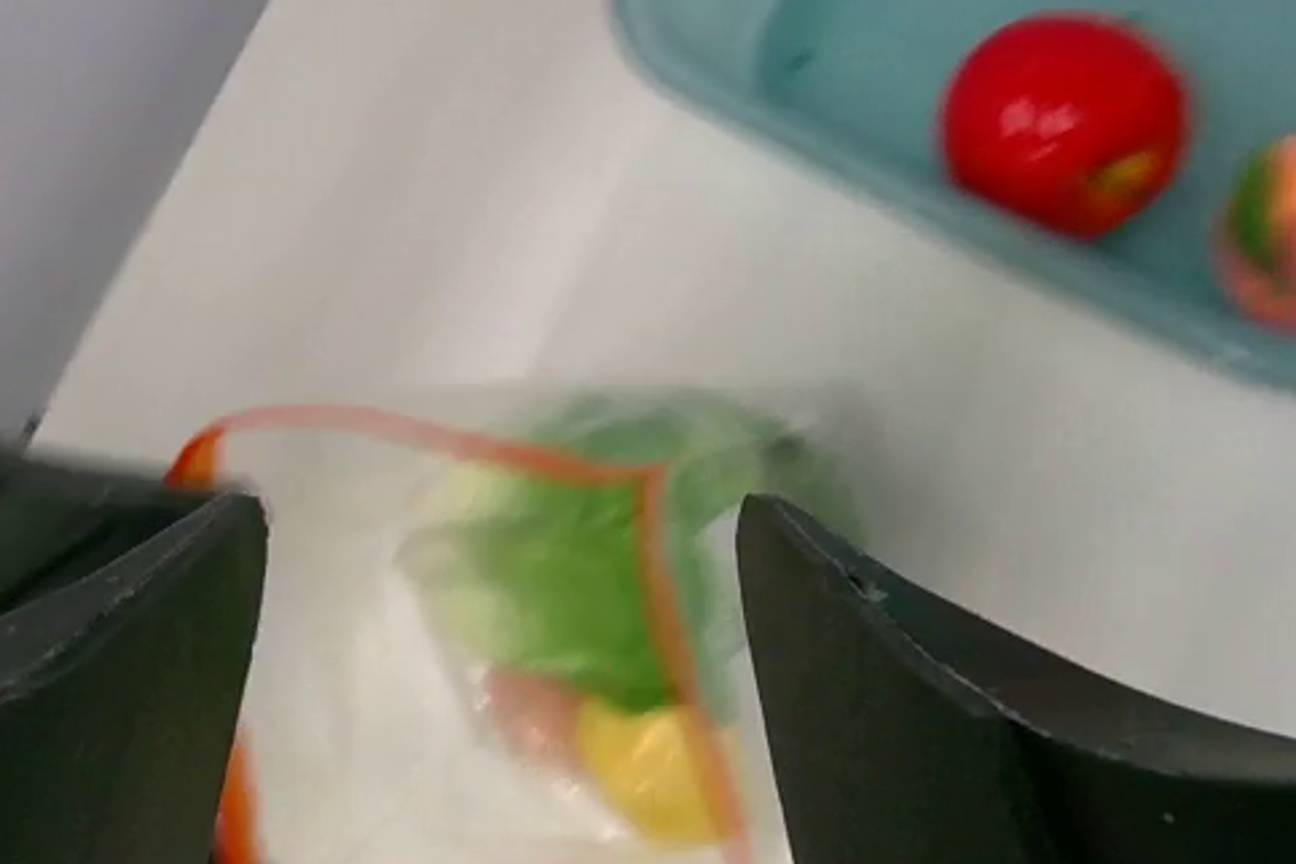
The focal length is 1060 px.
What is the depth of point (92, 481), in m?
0.256
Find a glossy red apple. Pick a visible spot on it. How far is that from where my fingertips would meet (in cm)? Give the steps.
Where the fingertips would meet: pixel (499, 514), depth ≈ 14.9 cm
Glossy red apple: pixel (1066, 108), depth ≈ 34.2 cm
Ahead = object depth − fingertip depth = 34.2 − 14.9 = 19.3 cm
Right of the fingertips ≈ 18.1 cm
Down from the fingertips ≈ -10.6 cm
Straight-line distance = √(ahead² + right² + down²) = √(19.3² + 18.1² + (-10.6)²) = 28.5 cm
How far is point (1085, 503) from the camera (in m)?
0.368
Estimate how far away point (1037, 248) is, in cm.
32.5
